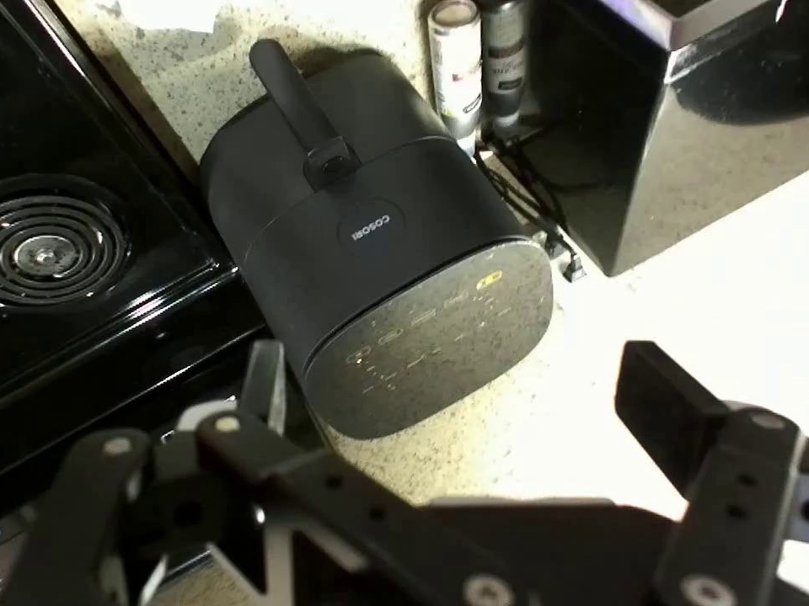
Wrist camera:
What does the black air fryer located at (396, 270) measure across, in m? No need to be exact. Roughly 0.23 metres.
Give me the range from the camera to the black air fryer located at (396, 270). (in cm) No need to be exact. It's 47 centimetres away.
